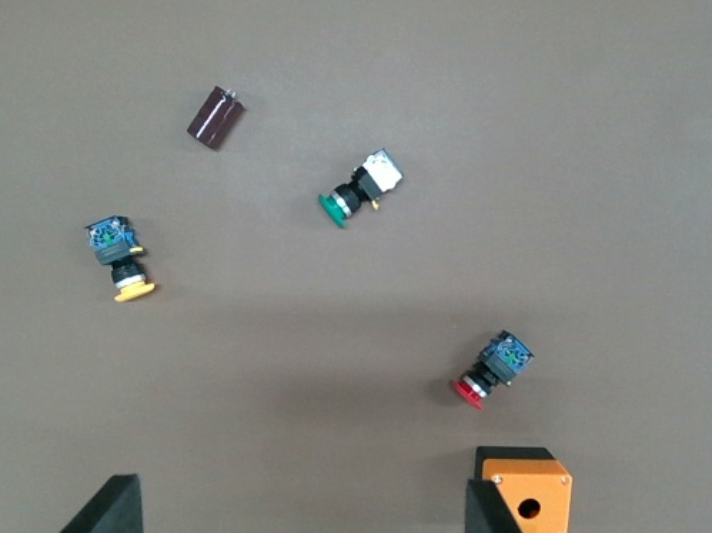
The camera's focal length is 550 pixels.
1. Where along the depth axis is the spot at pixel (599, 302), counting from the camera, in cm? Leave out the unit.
56.1
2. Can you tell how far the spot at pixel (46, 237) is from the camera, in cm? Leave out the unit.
54.4
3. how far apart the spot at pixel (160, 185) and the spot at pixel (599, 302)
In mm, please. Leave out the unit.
454
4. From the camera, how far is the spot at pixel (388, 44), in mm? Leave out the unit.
531
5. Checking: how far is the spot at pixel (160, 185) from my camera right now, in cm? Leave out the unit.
54.1
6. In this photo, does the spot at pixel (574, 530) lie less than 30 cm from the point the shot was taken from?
No
